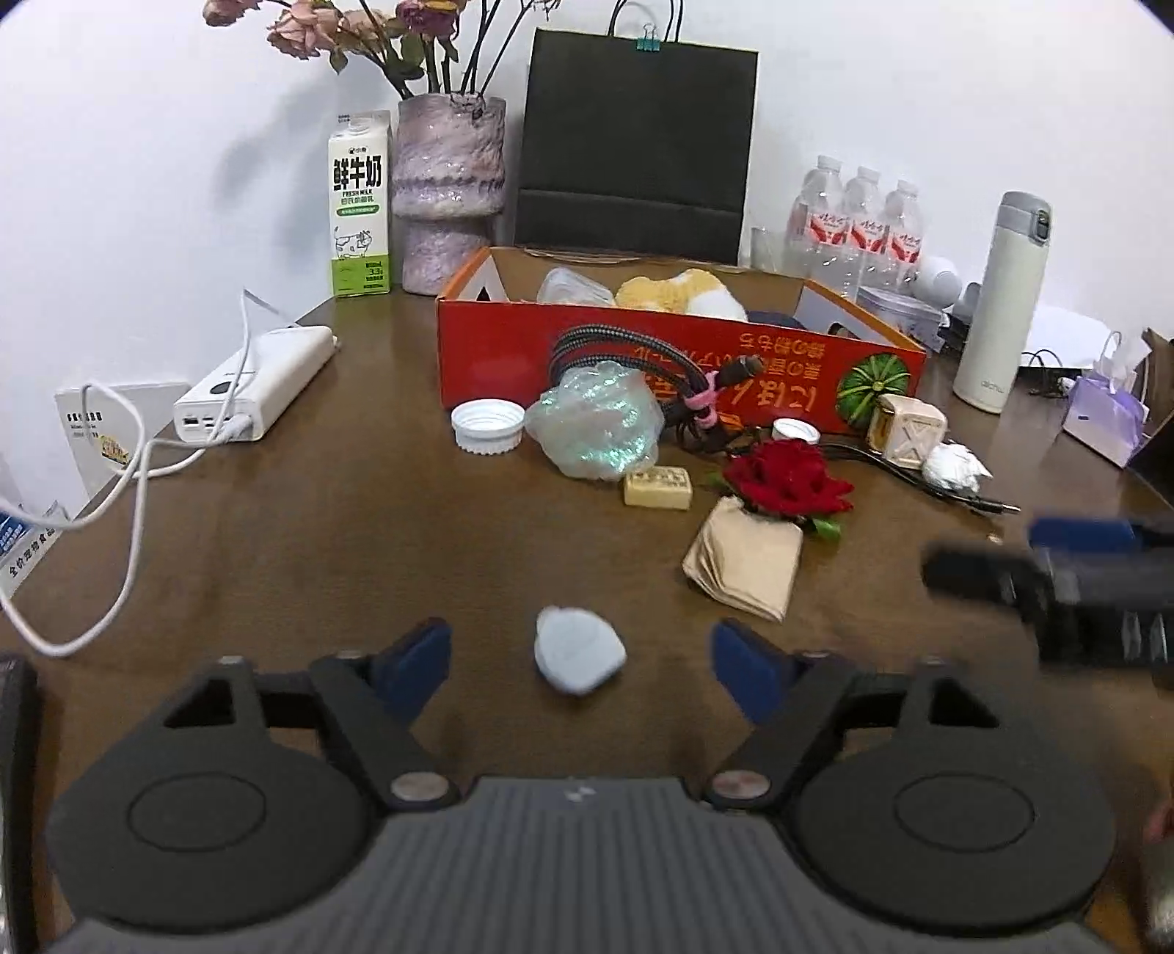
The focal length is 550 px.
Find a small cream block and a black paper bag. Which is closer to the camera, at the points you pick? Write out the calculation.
Small cream block: pixel (657, 488), depth ≈ 25.8 cm
Black paper bag: pixel (633, 140), depth ≈ 50.8 cm
Compare the depths: 25.8 < 50.8
Closer: small cream block
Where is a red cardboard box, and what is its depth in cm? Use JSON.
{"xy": [724, 337], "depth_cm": 31.1}
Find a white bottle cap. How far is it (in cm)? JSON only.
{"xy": [486, 425], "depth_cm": 29.2}
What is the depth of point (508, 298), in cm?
51.1
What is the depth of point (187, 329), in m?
0.700
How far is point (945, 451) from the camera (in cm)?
30.1
